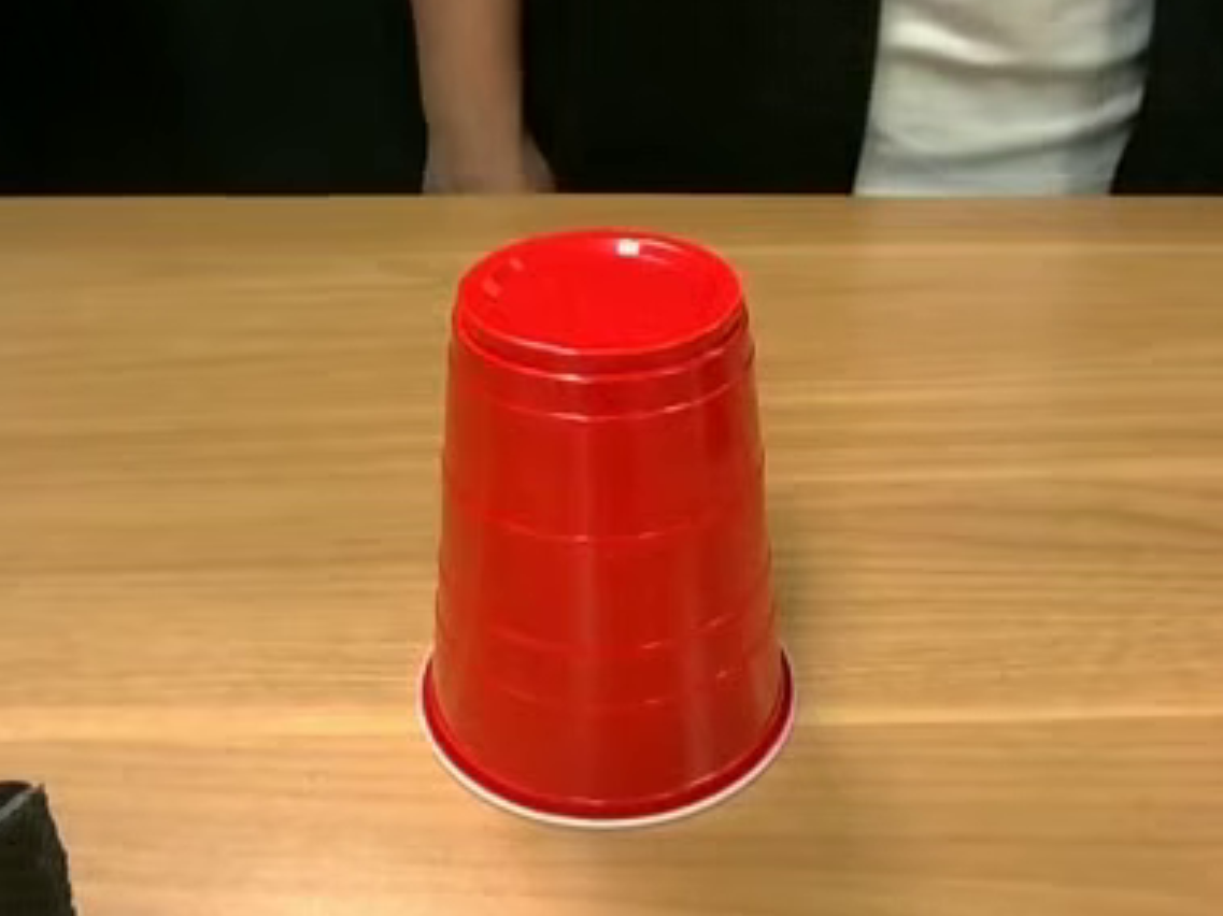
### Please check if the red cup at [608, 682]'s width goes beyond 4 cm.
yes

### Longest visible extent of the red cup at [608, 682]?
The actual length of the red cup at [608, 682] is close to 13.5 cm.

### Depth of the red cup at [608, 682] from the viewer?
The distance from the camera to the red cup at [608, 682] comes out to 27.6 cm.

